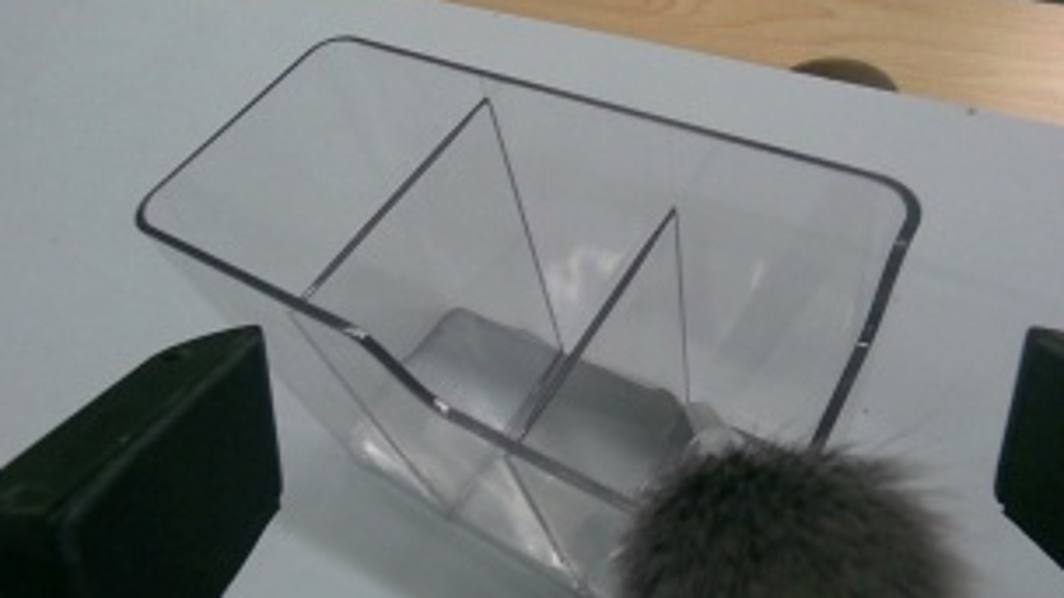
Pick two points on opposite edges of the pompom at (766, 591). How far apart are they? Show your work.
Actual size ~ 2.5 cm
Opposite edges: (621, 591), (953, 591)
Apparent size = 953 - 621 = 332 px
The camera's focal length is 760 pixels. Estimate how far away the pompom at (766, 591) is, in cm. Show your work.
Distance from the camera = focal length * actual size / apparent size = 760 * 2.5 / 332 = 5.7 cm
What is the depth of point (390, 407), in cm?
14.0
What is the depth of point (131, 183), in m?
0.32
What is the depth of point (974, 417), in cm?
19.8
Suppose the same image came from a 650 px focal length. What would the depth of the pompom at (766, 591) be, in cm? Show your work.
Distance from the camera = focal length * actual size / apparent size = 650 * 2.5 / 332 = 4.9 cm
